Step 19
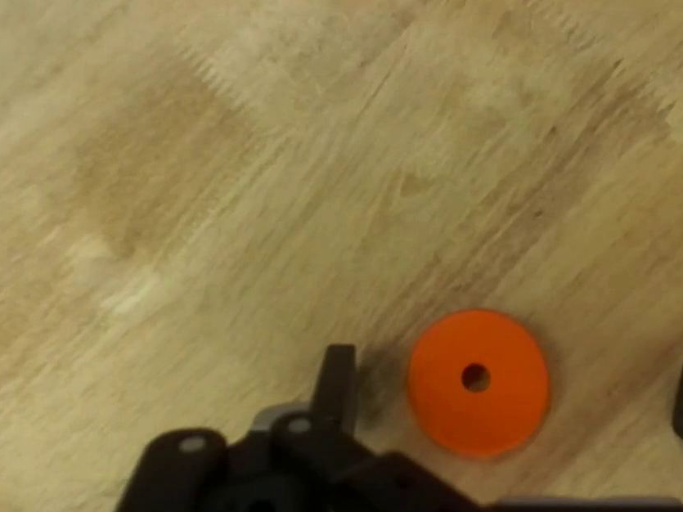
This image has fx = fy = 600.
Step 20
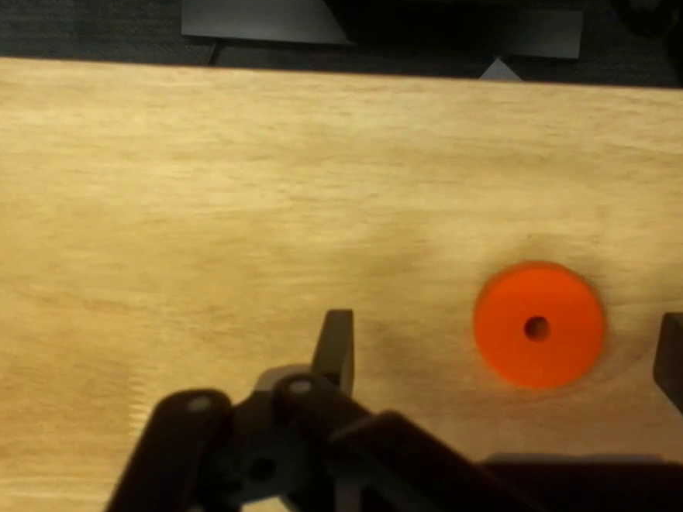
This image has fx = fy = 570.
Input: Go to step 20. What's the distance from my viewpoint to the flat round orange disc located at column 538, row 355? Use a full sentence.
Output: In camera coordinates, the flat round orange disc located at column 538, row 355 has a depth of 16.5 centimeters.
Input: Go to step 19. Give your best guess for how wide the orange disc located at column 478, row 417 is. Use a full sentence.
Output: The real-world width of the orange disc located at column 478, row 417 is close to 3.6 centimeters.
